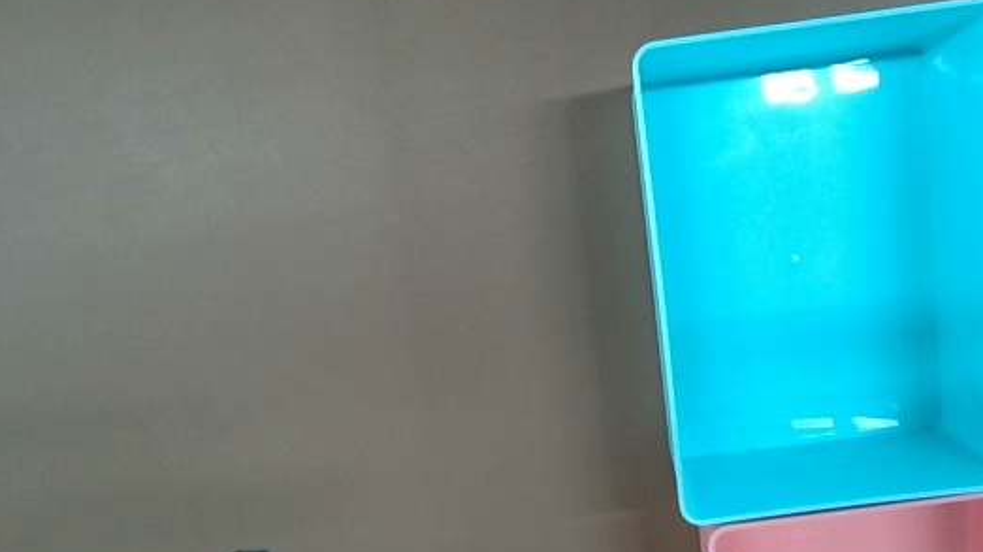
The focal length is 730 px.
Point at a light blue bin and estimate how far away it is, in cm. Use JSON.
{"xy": [833, 162], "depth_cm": 55.6}
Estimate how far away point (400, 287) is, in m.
0.574
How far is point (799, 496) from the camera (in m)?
0.502
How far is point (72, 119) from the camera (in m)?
0.562
